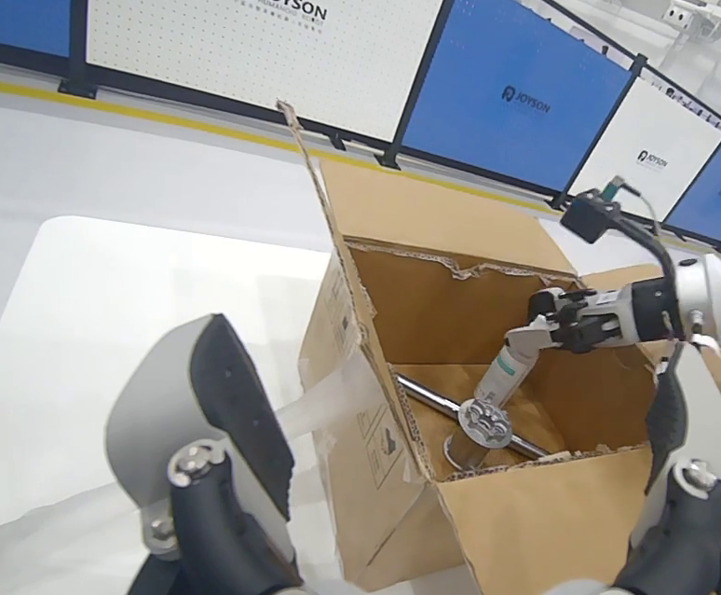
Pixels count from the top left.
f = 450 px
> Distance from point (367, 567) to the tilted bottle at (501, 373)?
Point (367, 567) lies at a distance from the tilted bottle at (501, 373) of about 22.1 cm.
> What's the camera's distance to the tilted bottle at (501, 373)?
Along the camera's viewing axis, the tilted bottle at (501, 373) is 42.9 cm out.
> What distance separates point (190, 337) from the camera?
The camera is separated from point (190, 337) by 10.4 cm.
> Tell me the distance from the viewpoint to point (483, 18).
The distance between the camera and point (483, 18) comes out to 229.0 cm.
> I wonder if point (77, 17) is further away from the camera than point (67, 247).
Yes
